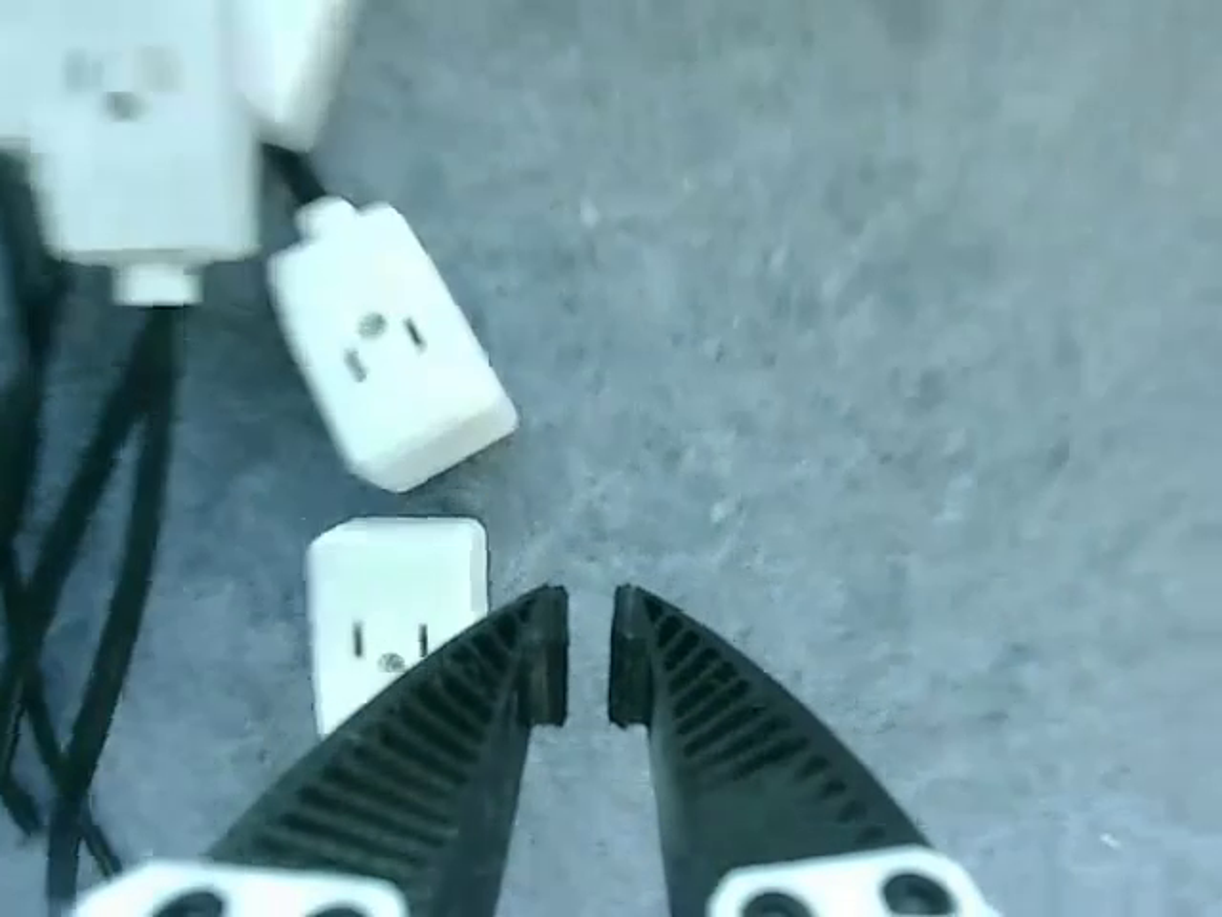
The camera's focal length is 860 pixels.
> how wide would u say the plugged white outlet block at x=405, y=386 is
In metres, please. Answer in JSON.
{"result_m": 0.032}
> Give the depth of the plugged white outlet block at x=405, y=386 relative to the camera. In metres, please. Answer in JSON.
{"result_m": 0.166}
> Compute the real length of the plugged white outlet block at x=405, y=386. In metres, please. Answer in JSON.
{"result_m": 0.064}
